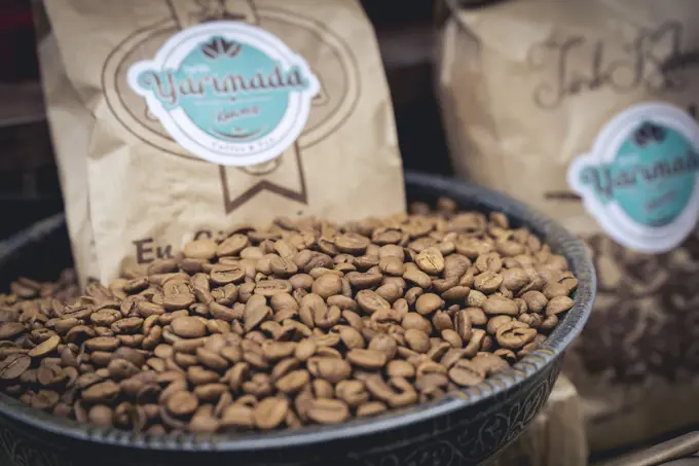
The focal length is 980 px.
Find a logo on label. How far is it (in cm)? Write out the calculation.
Location: (228, 92)
Edge pixels: (130, 71), (308, 110)
Size in pixels = √((308 - 130)² + (110 - 71)²) = 182 px
True size ≈ 6.4 cm
Depth = focal length × true size / size in pixels = 980 × 6.4 / 182 = 34.5 cm
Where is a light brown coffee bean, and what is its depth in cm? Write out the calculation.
Location: (514, 334)
Edge pixels: (495, 336), (536, 332)
Size in pixels = √((536 - 495)² + (336 - 332)²) = 41 px
True size ≈ 1.1 cm
Depth = focal length × true size / size in pixels = 980 × 1.1 / 41 = 26.3 cm
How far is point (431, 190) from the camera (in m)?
0.37
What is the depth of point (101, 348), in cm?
27.1
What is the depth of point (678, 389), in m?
0.40
